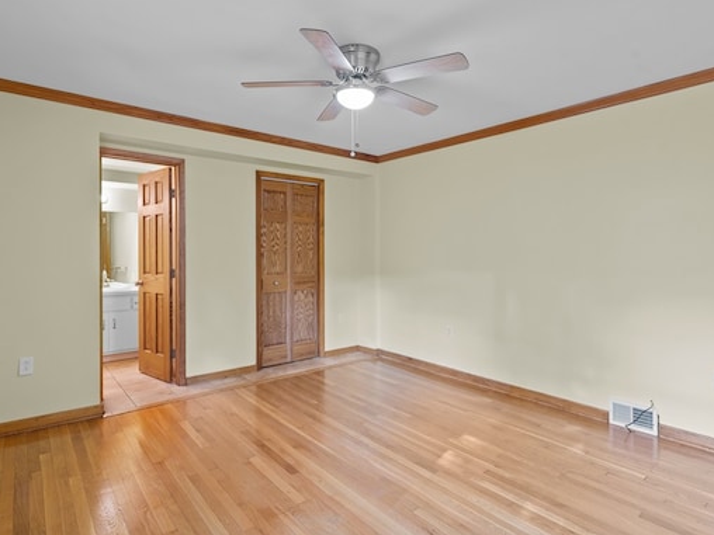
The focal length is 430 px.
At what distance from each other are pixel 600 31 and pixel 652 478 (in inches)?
98.0

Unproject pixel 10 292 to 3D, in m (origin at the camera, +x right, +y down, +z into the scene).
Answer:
(-2.40, 0.18, 2.85)

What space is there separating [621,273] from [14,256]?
4363mm

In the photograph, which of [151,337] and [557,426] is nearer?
[557,426]

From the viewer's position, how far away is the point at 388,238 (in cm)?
522

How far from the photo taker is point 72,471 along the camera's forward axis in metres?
2.39

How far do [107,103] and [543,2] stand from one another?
3.02 metres

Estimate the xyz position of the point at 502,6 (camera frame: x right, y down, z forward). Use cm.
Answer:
(69, -125, 211)

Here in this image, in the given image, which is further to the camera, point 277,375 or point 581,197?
point 277,375

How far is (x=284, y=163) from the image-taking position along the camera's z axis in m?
4.48

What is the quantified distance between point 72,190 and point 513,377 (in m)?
3.96

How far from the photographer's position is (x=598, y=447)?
2.88m

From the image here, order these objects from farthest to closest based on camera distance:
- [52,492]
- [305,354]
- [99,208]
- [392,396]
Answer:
1. [305,354]
2. [392,396]
3. [99,208]
4. [52,492]

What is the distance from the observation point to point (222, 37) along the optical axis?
7.58 feet

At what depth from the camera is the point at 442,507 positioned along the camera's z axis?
7.03 ft

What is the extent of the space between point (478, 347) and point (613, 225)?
1600 mm

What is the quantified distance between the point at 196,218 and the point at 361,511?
3021 millimetres

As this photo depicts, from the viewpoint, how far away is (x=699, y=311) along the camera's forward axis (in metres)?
2.93

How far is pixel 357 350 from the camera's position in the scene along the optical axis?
548 cm

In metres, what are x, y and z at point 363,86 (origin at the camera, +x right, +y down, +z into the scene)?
(0.03, -1.04, 2.49)

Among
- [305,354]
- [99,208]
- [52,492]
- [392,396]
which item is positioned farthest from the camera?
[305,354]

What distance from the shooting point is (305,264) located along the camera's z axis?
505 cm
